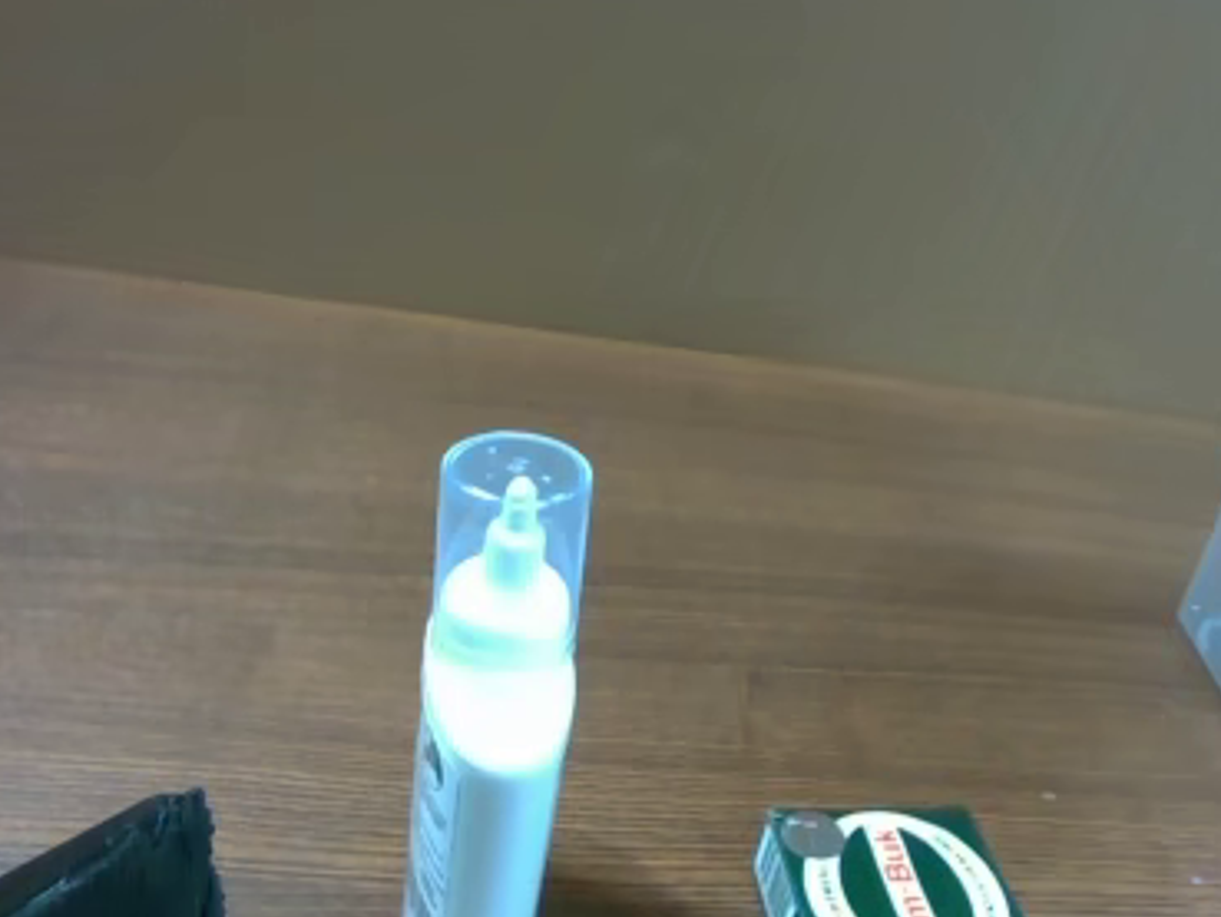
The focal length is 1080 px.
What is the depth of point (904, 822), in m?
0.307
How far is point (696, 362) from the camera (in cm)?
61.5
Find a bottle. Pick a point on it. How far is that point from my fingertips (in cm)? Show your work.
Where the fingertips would meet: at (730, 850), depth ≈ 9.5 cm
Bottle: at (514, 504), depth ≈ 19.4 cm
Ahead = object depth - fingertip depth = 19.4 - 9.5 = 9.9 cm
Right of the fingertips ≈ -4.0 cm
Down from the fingertips ≈ -2.7 cm
Total distance = √(ahead² + right² + down²) = √(9.9² + (-4.0)² + (-2.7)²) = 11.0 cm
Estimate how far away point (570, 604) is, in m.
0.209
